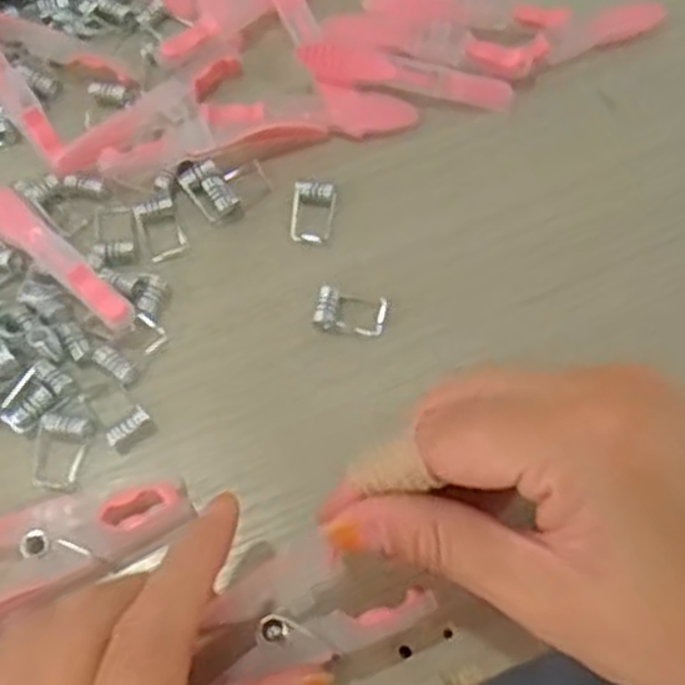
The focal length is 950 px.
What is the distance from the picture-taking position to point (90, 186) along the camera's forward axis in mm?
335

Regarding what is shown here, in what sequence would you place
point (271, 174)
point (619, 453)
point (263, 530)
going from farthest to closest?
point (271, 174)
point (263, 530)
point (619, 453)

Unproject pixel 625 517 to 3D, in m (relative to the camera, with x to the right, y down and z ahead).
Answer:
(0.063, 0.039, 0.212)

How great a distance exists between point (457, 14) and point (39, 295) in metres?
0.18

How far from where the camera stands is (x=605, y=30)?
36.7cm

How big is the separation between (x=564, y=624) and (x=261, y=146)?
197 millimetres

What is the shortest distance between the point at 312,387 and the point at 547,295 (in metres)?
0.09

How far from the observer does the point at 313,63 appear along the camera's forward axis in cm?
35.0

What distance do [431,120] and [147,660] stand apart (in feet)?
0.71

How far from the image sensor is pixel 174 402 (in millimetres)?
305

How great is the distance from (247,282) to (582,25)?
16.9 cm

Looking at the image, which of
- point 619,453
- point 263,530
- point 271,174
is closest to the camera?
point 619,453

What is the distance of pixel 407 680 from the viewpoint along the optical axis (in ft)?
0.89

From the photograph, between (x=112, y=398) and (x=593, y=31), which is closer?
(x=112, y=398)

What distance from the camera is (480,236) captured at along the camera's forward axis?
1.095 feet

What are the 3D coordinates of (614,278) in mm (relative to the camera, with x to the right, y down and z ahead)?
(93, -22, 322)

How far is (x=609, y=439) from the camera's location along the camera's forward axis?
0.702 ft

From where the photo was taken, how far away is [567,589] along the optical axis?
0.22 m

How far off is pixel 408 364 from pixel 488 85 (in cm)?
11.3

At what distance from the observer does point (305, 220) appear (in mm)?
331

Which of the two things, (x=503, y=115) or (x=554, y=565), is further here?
(x=503, y=115)

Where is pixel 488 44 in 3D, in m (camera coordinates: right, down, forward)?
(0.054, -0.110, 0.347)

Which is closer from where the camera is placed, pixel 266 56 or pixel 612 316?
pixel 612 316
